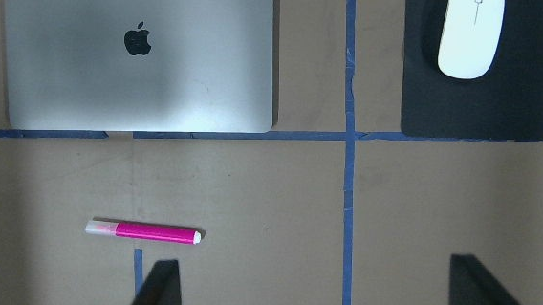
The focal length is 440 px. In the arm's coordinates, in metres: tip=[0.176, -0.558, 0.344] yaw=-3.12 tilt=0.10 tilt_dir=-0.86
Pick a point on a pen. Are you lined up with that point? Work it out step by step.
Pen: at (142, 231)
Where the gripper would land: (311, 153)
Offset right in the image ≈ -0.196 m
Offset up in the image ≈ -0.090 m
Image right, in the arm's axes = (cos(yaw), sin(yaw)) = (cos(-3.12), sin(-3.12)) = (-1.000, -0.022)
Image up, in the arm's axes = (-sin(yaw), cos(yaw)) = (0.022, -1.000)
Move = offset right · image right + offset up · image up = -0.196 · (-1.000, -0.022) + (-0.090) · (0.022, -1.000) = (0.194, 0.094) m
Goal = tip + move = (0.176, -0.558) + (0.194, 0.094) = (0.370, -0.464) m
Distance to move = √(0.194² + 0.094²) = 0.216 m
Lined up (within 0.02 m)? 0.216 ≥ 0.02, so no
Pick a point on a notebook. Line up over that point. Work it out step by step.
Notebook: at (68, 68)
Where the gripper would land: (311, 153)
Offset right in the image ≈ -0.274 m
Offset up in the image ≈ 0.101 m
Image right, in the arm's axes = (cos(yaw), sin(yaw)) = (cos(-3.12), sin(-3.12)) = (-1.000, -0.022)
Image up, in the arm's axes = (-sin(yaw), cos(yaw)) = (0.022, -1.000)
Move = offset right · image right + offset up · image up = -0.274 · (-1.000, -0.022) + 0.101 · (0.022, -1.000) = (0.276, -0.095) m
Goal = tip + move = (0.176, -0.558) + (0.276, -0.095) = (0.452, -0.653) m
Distance to move = √(0.276² + (-0.095)²) = 0.292 m
Lined up already (within 0.02 m)? 0.292 ≥ 0.02, so no
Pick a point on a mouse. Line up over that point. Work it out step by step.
Mouse: at (470, 24)
Where the gripper would land: (311, 153)
Offset right in the image ≈ 0.168 m
Offset up in the image ≈ 0.136 m
Image right, in the arm's axes = (cos(yaw), sin(yaw)) = (cos(-3.12), sin(-3.12)) = (-1.000, -0.022)
Image up, in the arm's axes = (-sin(yaw), cos(yaw)) = (0.022, -1.000)
Move = offset right · image right + offset up · image up = 0.168 · (-1.000, -0.022) + 0.136 · (0.022, -1.000) = (-0.165, -0.140) m
Goal = tip + move = (0.176, -0.558) + (-0.165, -0.140) = (0.011, -0.698) m
Distance to move = √((-0.165)² + (-0.140)²) = 0.216 m
Lined up already (within 0.02 m)? 0.216 ≥ 0.02, so no
